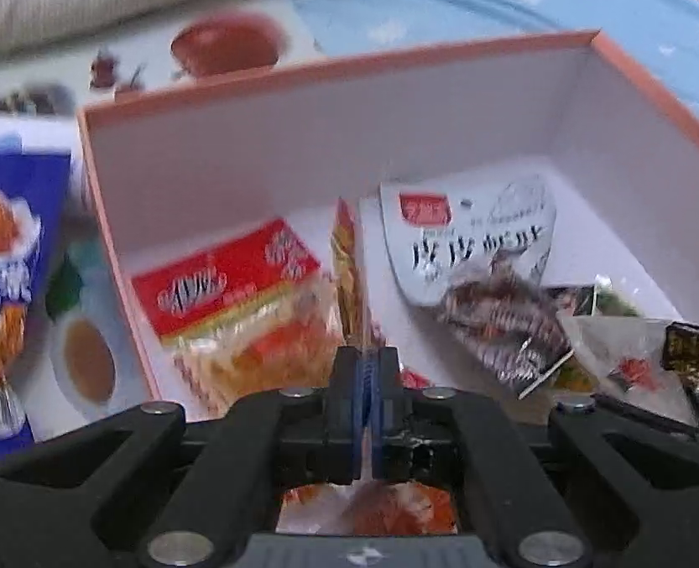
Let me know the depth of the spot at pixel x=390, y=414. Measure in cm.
Approximately 11.0cm.
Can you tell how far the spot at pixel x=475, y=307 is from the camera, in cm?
Its depth is about 33.2cm.
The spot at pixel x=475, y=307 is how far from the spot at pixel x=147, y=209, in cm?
Around 18.4cm, point to point.
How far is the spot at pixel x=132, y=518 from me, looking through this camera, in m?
Around 0.076m.
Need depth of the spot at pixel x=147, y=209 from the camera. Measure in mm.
325mm.
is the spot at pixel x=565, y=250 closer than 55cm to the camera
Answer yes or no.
yes
